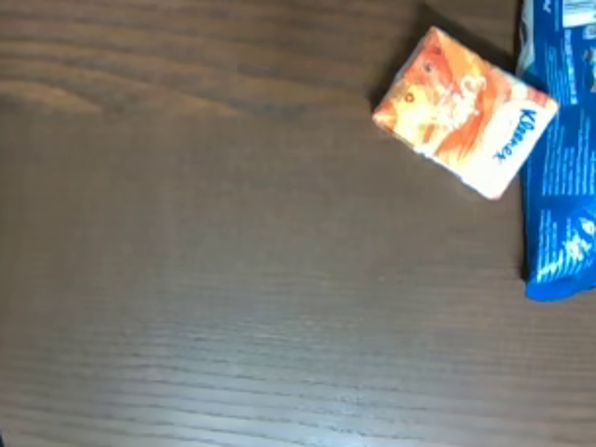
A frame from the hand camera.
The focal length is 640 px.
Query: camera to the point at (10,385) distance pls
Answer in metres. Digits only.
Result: 0.335
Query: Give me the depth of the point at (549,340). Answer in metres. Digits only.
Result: 0.328
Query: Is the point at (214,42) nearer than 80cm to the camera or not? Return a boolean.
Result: true
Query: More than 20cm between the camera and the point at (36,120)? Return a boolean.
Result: true
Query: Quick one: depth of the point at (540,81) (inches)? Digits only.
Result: 12.0
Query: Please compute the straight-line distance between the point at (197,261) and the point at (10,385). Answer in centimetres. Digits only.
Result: 11.9
